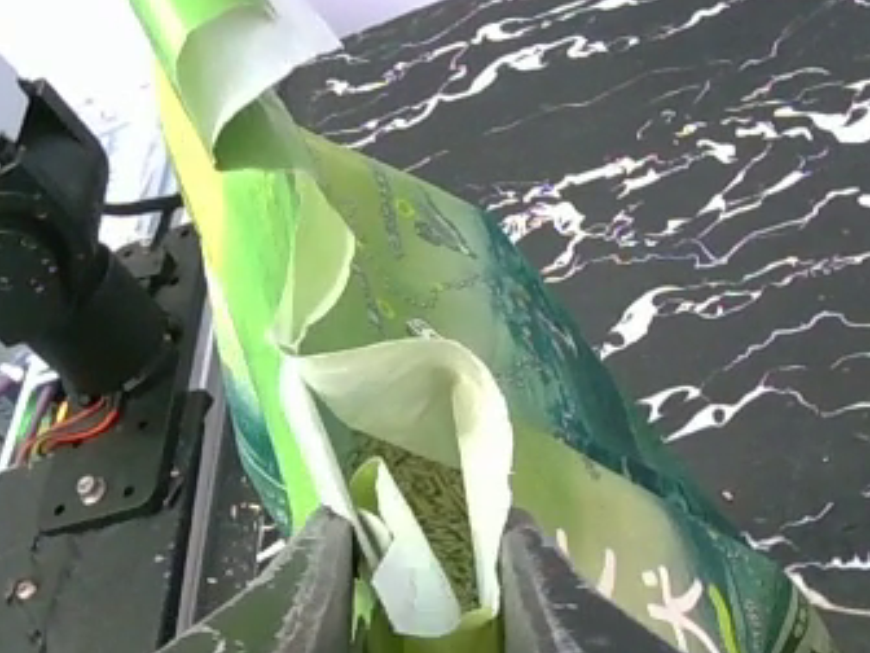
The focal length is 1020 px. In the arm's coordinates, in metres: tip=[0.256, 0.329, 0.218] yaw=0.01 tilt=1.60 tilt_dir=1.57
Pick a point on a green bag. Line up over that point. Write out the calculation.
Green bag: at (415, 389)
Where the gripper would land: (427, 534)
Error right in the image ≈ 0.004 m
Error up in the image ≈ 0.012 m
Image right, in the arm's axes = (cos(yaw), sin(yaw)) = (cos(0.01), sin(0.01)) = (1.000, 0.010)
Image up, in the arm's axes = (-sin(yaw), cos(yaw)) = (-0.010, 1.000)
Move = error right · image right + error up · image up = 0.004 · (1.000, 0.010) + 0.012 · (-0.010, 1.000) = (0.004, 0.012) m
Goal = tip + move = (0.256, 0.329) + (0.004, 0.012) = (0.260, 0.341) m
Length of the move = √(0.004² + 0.012²) = 0.013 m
Lined up already (within 0.02 m)? 0.013 < 0.02, so yes
